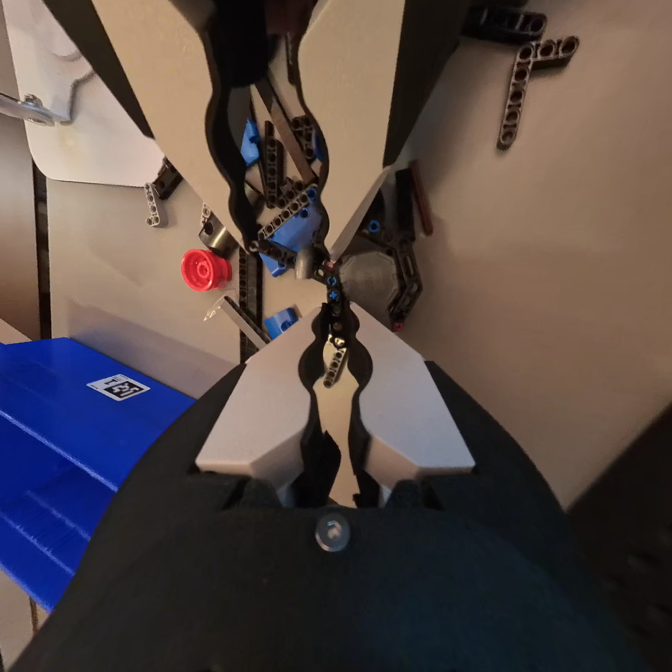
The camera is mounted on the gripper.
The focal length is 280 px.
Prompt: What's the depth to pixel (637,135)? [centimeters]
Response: 12.4

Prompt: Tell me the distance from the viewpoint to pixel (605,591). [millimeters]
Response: 156

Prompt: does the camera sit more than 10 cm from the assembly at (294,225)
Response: yes

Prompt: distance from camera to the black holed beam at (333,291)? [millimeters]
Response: 144

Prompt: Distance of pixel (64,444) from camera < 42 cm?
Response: yes

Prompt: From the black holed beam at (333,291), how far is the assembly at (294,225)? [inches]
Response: 2.7

